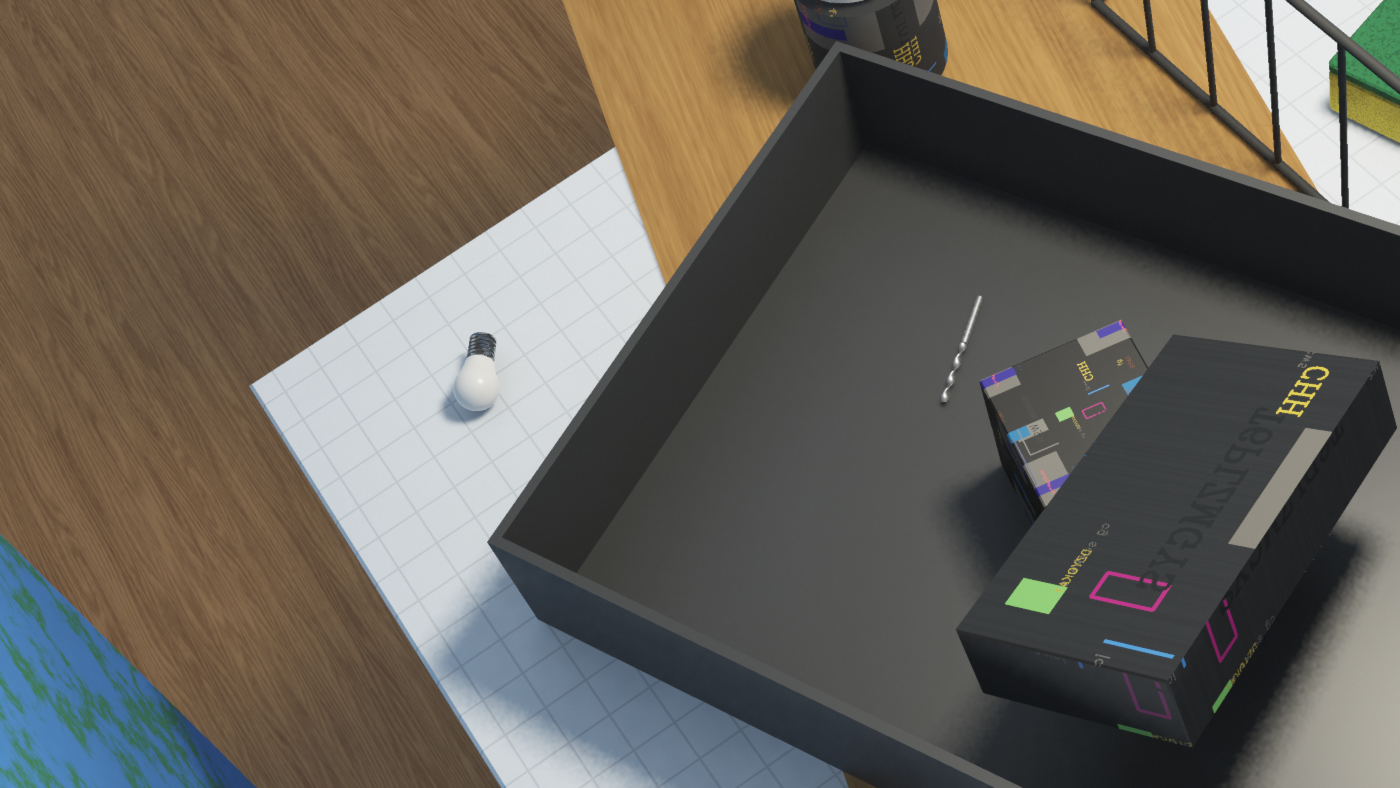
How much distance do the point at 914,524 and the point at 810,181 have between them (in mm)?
188

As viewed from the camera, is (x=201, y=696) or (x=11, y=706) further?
(x=201, y=696)

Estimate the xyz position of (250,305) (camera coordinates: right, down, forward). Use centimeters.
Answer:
(-40.8, -8.0, 212.7)

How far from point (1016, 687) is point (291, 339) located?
1299 millimetres

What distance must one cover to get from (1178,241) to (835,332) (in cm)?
16.6

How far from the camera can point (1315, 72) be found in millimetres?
1138

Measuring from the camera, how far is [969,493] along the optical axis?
1.05 m

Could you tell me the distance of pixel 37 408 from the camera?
212.3 cm

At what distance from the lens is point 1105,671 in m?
0.86

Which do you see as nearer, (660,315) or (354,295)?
(660,315)

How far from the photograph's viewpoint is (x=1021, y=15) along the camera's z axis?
1200mm

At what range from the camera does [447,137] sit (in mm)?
2179

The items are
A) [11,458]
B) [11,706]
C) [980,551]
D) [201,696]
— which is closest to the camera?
[11,706]

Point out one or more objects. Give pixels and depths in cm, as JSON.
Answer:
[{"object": "box", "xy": [1179, 536], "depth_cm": 89.4}, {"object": "bulb", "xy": [478, 374], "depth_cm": 113.6}]

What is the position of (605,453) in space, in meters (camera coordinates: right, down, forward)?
(-0.043, 0.027, 1.066)

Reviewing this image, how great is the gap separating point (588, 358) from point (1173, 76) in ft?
1.05

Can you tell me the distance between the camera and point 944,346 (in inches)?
43.32

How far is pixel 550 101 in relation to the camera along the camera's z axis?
7.124ft
